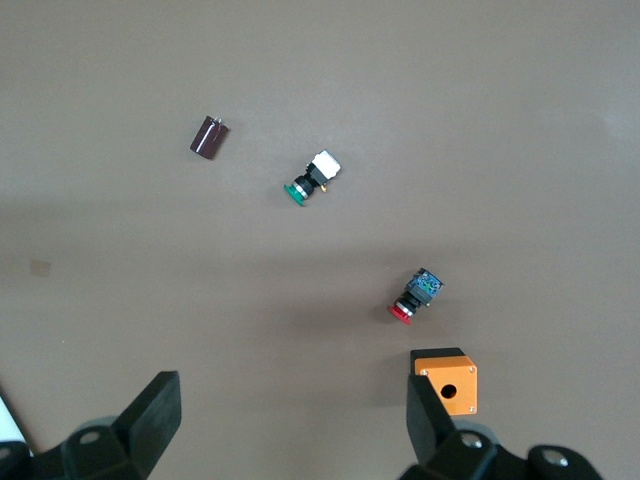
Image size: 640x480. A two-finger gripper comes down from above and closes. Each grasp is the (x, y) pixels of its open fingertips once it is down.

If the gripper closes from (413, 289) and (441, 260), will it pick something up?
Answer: No

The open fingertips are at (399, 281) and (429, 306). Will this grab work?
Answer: Yes

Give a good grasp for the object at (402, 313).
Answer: [[401, 268], [434, 310]]

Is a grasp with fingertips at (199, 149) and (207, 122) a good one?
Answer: No

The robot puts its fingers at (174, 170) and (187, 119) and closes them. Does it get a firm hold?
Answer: No

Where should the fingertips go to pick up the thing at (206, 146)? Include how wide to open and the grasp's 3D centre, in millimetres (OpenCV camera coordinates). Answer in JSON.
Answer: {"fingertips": [[195, 129], [227, 148]], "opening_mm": 51, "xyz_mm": [-154, -142, 535]}

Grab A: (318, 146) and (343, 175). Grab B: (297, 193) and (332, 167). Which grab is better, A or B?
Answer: A

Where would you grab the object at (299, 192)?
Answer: [[299, 164], [329, 196]]

